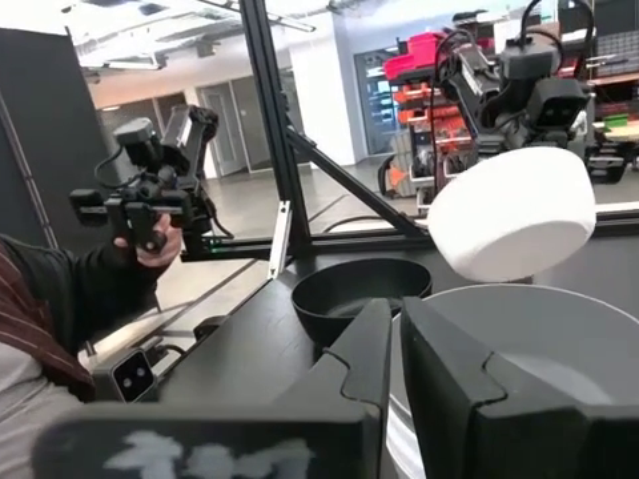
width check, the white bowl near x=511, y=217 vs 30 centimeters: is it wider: No
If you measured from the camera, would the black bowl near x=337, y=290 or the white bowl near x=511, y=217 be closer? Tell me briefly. The white bowl, I think.
